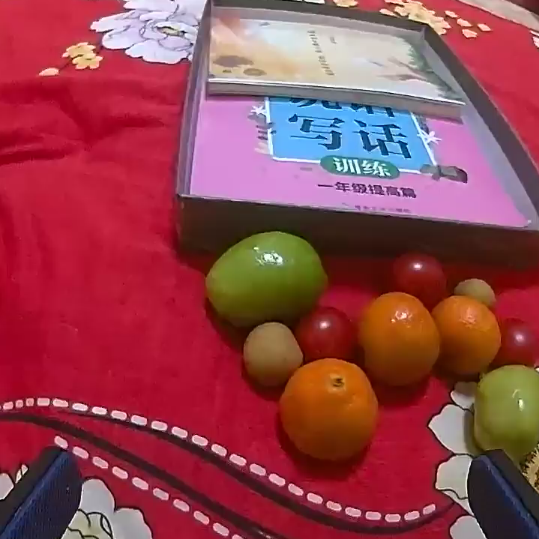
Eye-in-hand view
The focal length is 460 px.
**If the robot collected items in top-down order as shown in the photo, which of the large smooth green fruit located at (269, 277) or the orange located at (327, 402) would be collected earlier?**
The large smooth green fruit

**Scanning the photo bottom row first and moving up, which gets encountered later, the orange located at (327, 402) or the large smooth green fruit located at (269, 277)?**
The large smooth green fruit

